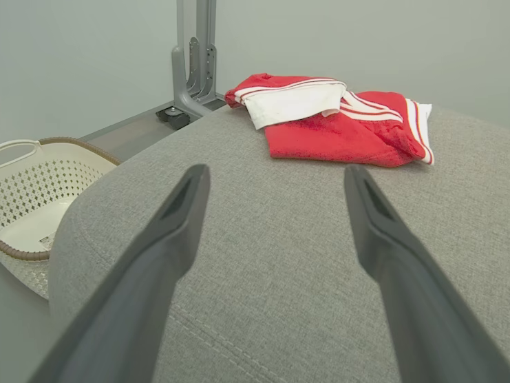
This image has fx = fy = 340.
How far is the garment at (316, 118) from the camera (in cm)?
39.0
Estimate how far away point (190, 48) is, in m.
1.08
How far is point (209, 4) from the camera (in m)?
1.01
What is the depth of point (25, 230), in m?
0.69
